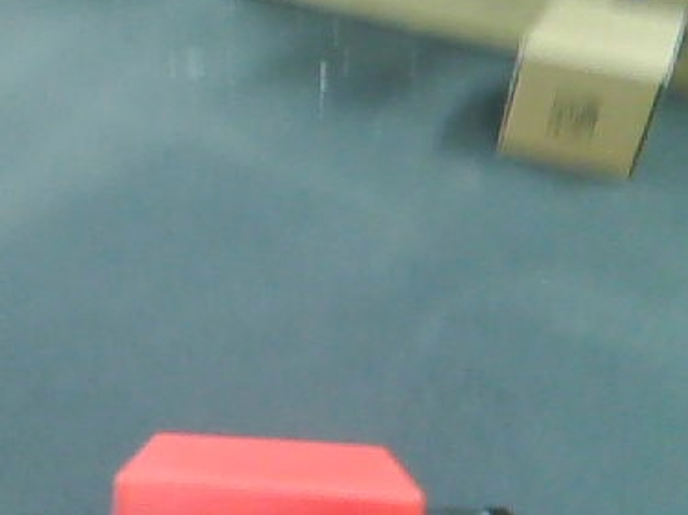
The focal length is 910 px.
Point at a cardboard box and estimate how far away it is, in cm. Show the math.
Location: (595, 63)
Opposite edges: (519, 62), (659, 95)
Size in pixels = sqrt((659 - 519)^2 + (95 - 62)^2) = 144 px
True size ≈ 10.8 cm
Depth = focal length * true size / size in pixels = 910 * 10.8 / 144 = 68.2 cm
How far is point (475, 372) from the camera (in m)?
0.564
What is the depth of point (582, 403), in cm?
54.5
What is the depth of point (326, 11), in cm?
102.2
